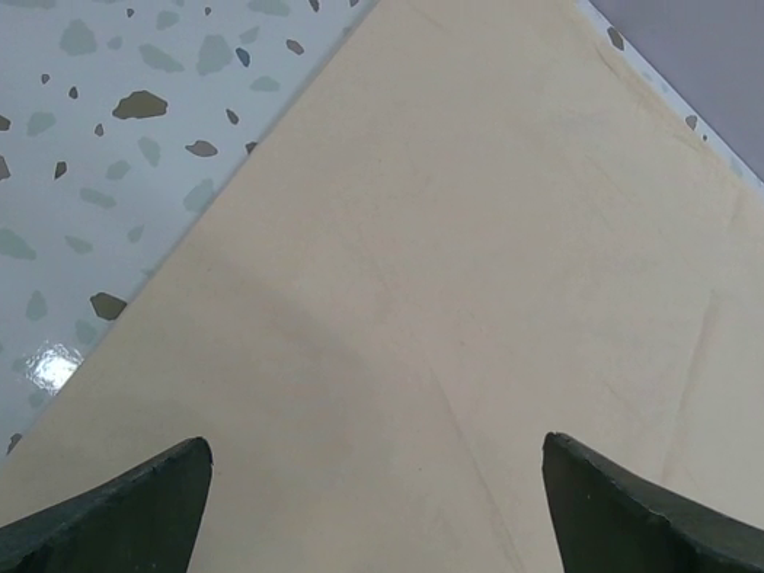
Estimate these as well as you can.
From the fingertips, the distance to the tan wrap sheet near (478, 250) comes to 20.6 centimetres.
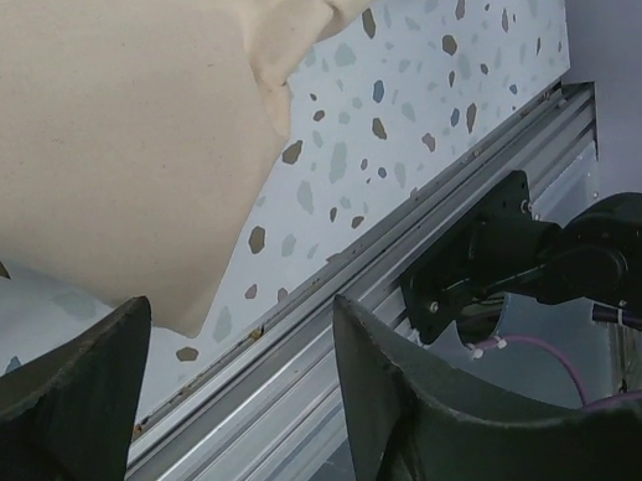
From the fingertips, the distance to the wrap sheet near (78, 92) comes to 8.3 centimetres.
